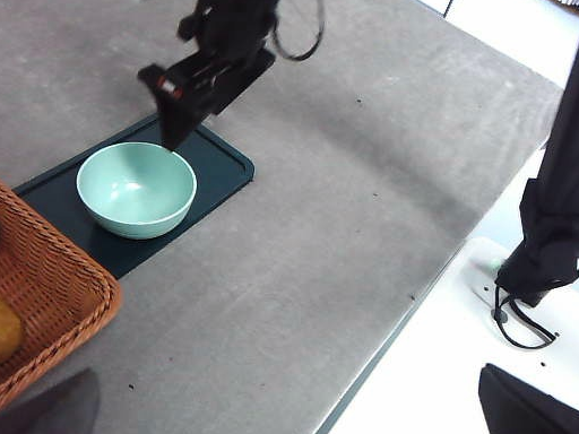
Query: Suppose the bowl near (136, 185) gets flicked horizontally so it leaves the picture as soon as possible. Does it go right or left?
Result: left
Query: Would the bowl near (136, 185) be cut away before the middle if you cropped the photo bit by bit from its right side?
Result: no
